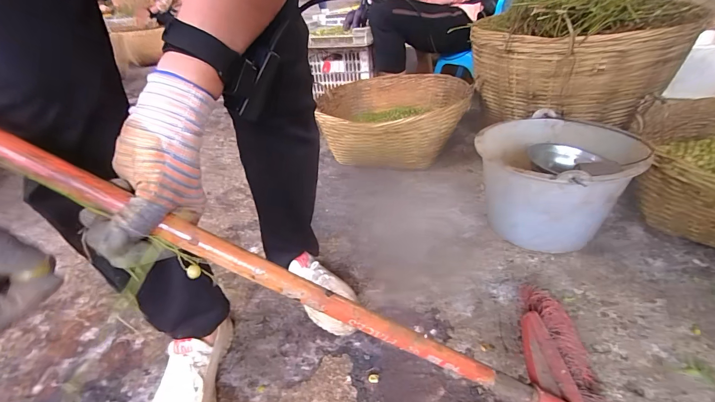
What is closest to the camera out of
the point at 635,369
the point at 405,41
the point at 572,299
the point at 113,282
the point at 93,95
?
the point at 93,95

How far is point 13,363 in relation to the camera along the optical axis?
24.19 inches

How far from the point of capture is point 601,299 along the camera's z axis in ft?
2.00

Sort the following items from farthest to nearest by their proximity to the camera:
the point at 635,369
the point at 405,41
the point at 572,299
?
the point at 405,41
the point at 572,299
the point at 635,369

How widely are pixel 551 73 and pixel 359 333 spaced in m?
0.78

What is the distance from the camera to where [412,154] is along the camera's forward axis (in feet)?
3.19

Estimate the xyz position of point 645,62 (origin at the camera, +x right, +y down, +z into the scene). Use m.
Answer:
(0.677, -0.326, 0.798)

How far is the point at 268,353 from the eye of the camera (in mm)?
590

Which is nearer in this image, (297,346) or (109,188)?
(109,188)

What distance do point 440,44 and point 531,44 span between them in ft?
1.67

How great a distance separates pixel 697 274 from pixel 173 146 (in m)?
0.86

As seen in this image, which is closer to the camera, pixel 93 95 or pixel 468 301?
pixel 93 95

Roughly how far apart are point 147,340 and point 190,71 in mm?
562

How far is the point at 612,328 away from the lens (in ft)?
1.86

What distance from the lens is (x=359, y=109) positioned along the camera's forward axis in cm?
137.8

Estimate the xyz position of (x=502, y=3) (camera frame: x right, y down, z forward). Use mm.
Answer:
(521, -709, 1219)

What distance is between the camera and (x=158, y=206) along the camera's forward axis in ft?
0.87

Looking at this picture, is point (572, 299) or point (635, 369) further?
point (572, 299)

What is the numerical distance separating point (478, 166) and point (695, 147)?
0.49 m

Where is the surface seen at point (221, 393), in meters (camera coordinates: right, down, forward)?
(-0.214, 0.303, 0.535)

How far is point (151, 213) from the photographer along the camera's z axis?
0.861ft

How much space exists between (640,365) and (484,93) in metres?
0.81

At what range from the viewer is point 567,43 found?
31.47 inches
